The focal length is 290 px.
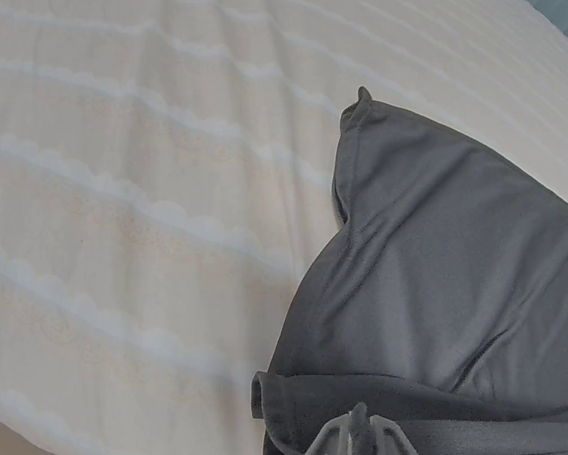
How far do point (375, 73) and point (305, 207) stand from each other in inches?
7.44

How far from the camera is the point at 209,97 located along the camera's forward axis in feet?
0.79

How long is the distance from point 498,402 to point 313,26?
16.70 inches

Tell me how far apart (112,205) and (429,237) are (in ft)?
0.77

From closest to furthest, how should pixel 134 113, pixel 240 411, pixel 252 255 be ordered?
pixel 240 411 → pixel 252 255 → pixel 134 113

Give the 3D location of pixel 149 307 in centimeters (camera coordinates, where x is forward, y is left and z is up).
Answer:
(17.3, 8.3, -4.5)

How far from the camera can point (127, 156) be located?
0.686 ft

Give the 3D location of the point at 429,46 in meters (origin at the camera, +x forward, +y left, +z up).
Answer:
(0.344, -0.184, 0.260)

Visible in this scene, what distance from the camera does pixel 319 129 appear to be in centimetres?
24.5

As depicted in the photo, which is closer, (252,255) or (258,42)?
(252,255)

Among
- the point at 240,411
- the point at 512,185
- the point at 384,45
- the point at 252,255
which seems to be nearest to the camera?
the point at 240,411

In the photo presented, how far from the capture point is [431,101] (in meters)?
0.29

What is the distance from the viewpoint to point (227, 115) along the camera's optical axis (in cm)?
23.5

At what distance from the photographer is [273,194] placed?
0.702 feet

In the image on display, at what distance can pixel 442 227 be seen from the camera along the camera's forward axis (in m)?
0.22

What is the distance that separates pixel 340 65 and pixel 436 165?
0.14 metres

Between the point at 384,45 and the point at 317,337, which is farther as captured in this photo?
the point at 384,45

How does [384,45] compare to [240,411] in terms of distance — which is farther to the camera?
[384,45]

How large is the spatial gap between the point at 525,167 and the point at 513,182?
0.06 meters

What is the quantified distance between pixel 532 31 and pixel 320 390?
994mm

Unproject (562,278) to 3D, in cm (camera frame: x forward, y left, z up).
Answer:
(22.8, -30.6, -4.8)

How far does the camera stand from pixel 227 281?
0.611 feet

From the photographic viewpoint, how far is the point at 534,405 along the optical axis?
0.17 meters
